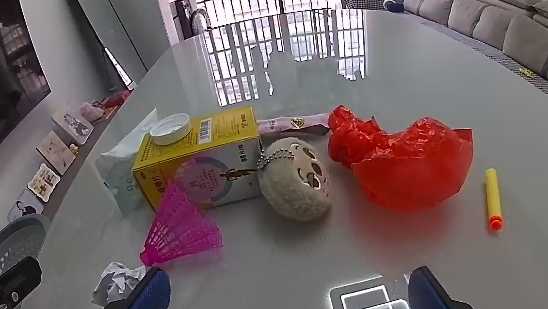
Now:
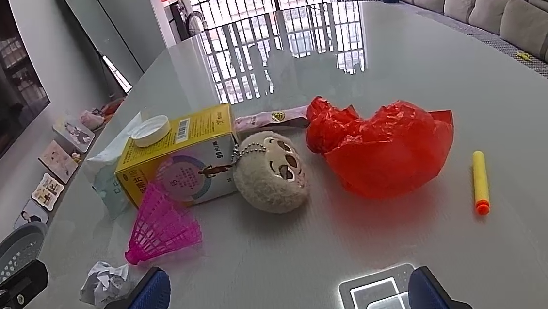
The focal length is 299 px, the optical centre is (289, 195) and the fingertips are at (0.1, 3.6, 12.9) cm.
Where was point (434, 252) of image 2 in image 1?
[448, 264]
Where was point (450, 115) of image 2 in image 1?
[470, 134]
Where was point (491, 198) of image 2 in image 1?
[503, 215]
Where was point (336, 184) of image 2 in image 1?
[358, 194]
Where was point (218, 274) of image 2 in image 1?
[240, 280]
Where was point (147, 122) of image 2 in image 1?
[165, 120]
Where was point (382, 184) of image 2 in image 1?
[407, 198]
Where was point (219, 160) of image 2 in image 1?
[243, 164]
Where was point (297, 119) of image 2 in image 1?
[316, 126]
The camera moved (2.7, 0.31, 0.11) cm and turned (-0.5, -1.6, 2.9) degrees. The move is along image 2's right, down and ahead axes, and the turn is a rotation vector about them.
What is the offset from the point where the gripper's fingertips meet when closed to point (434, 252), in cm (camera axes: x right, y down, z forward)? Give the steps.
Same point in image 1: (448, 264)
Lens distortion: too large to triangulate
Depth ≈ 20.4 cm
Right of the camera ≈ 11.0 cm
Down from the camera ≈ 4.3 cm
Offset = (right, down, depth) - fingertips = (11.0, 4.3, 20.4) - (0.1, 3.6, 12.9) = (10.9, 0.7, 7.5) cm
Is that point where the fingertips would close? no
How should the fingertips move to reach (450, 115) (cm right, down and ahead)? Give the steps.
Same point in image 1: (470, 134)
Lens distortion: too large to triangulate
Depth ≈ 21.3 cm
Right of the camera ≈ 13.2 cm
Down from the camera ≈ -6.5 cm
Offset = (right, down, depth) - fingertips = (13.2, -6.5, 21.3) - (0.1, 3.6, 12.9) = (13.1, -10.1, 8.4) cm
Is that point where the fingertips would close? no
